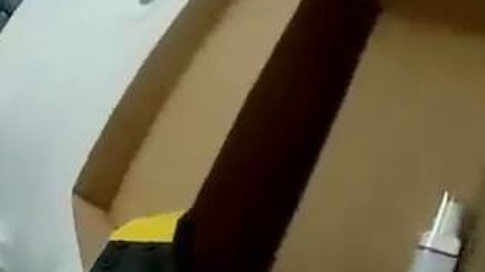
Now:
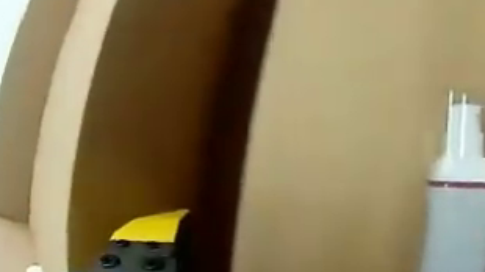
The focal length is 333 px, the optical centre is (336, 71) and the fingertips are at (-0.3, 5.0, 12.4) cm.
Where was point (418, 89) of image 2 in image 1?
[423, 187]
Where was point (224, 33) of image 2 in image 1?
[301, 119]
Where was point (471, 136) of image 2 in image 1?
[451, 222]
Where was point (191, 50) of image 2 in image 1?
[280, 131]
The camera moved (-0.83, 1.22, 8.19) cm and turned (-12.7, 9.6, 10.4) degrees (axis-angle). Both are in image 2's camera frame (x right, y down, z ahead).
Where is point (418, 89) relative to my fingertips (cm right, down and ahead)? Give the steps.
Match in image 1: (423, 187)
Lens distortion: too large to triangulate
Depth by eye ≈ 16.3 cm
Right of the camera = (x - centre x) * depth / focal length = (418 - 336) * 16.3 / 333 = 4.0 cm
Down from the camera = (y - centre y) * depth / focal length = (89 - 71) * 16.3 / 333 = 0.9 cm
Offset = (right, down, depth) - fingertips = (4.0, 0.9, 16.3) - (-0.3, 5.0, 12.4) = (4.3, -4.1, 3.9) cm
Between the fingers? no
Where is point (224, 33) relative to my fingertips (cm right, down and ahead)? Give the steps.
Match in image 1: (301, 119)
Lens distortion: too large to triangulate
Depth by eye ≈ 16.2 cm
Right of the camera ≈ -5.7 cm
Down from the camera ≈ -1.9 cm
Offset = (right, down, depth) - fingertips = (-5.7, -1.9, 16.2) - (-0.3, 5.0, 12.4) = (-5.4, -6.9, 3.8) cm
Between the fingers? no
